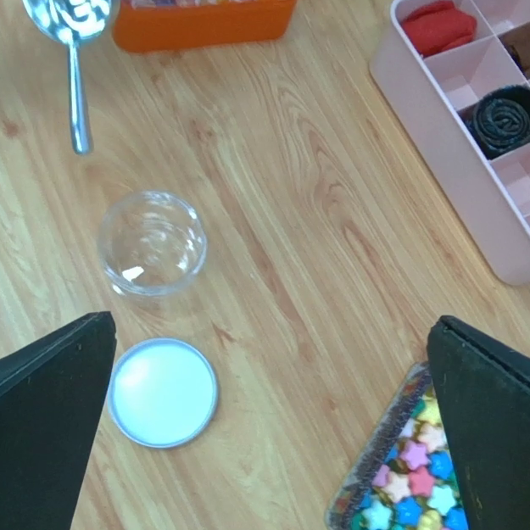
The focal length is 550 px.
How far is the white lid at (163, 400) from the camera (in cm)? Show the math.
Real span: about 8.6 cm
Edges: (163, 338), (163, 447)
Apparent span = 447 - 338 = 109 px
Depth = focal length * real span / apparent span = 550 * 8.6 / 109 = 43.4 cm
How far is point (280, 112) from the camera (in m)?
0.553
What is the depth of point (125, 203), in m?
0.464
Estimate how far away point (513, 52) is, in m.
0.560
